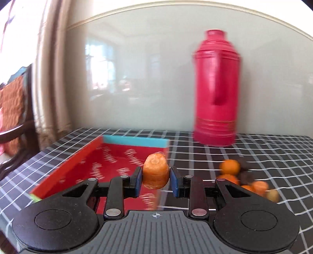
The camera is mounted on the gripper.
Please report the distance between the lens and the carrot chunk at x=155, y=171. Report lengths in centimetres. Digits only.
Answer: 12.5
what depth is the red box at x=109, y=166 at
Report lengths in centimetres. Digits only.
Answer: 30.9
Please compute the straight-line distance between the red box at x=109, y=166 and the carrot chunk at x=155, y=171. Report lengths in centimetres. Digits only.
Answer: 21.5
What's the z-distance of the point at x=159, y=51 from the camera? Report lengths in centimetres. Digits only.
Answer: 48.1
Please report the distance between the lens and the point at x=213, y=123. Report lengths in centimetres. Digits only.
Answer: 39.0
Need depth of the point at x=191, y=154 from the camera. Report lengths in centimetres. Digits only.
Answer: 36.3
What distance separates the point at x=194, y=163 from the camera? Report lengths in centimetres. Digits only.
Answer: 32.1
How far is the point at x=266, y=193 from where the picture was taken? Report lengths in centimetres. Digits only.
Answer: 17.7
